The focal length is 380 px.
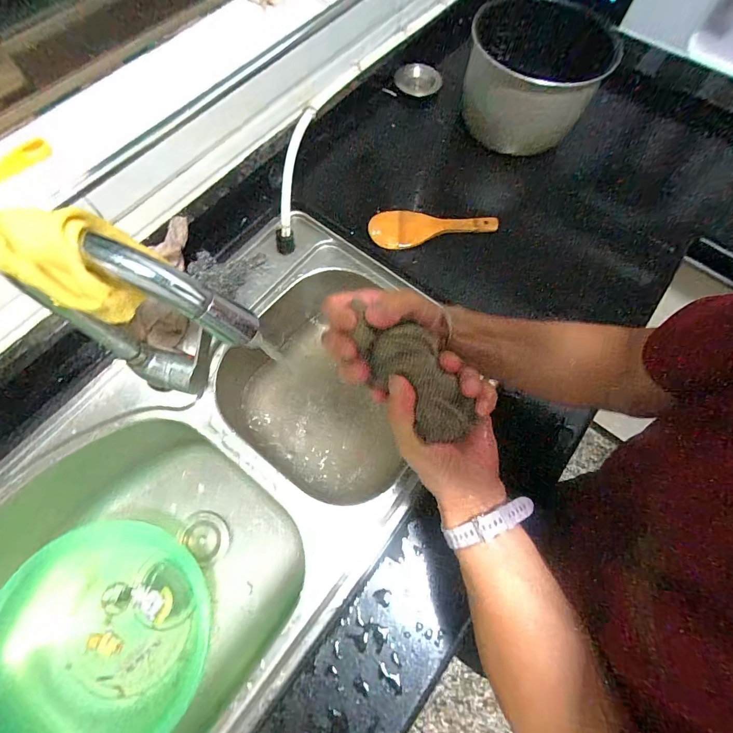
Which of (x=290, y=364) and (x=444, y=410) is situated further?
(x=290, y=364)

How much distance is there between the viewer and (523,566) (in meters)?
0.29

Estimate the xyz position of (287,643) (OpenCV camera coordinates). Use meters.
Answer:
(-0.089, 0.311, 0.425)

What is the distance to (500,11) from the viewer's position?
0.58 meters

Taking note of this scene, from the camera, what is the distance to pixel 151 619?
1.928 ft

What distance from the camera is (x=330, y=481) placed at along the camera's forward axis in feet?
1.96

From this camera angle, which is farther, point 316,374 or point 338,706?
point 316,374

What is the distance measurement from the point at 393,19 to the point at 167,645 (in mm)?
1073

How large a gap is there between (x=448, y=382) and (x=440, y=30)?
2.360ft

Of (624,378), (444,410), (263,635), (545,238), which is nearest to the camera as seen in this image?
(444,410)

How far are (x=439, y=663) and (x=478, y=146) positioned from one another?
2.409 feet

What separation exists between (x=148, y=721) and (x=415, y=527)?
48.0cm

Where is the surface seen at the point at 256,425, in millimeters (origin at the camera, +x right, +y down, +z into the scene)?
(-181, 97, 624)

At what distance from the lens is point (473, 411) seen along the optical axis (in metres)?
0.31

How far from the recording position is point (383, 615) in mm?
416

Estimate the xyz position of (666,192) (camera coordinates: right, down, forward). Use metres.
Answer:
(0.638, -0.370, 0.807)

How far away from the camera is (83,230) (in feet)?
0.73

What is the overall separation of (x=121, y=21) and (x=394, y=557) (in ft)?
2.33

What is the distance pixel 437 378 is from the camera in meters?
0.32

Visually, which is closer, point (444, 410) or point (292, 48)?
point (444, 410)

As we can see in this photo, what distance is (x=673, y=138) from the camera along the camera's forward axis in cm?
74.6

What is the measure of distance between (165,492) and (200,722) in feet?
1.06

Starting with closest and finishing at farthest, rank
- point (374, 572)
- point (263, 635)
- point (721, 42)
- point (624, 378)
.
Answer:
point (624, 378) < point (374, 572) < point (263, 635) < point (721, 42)
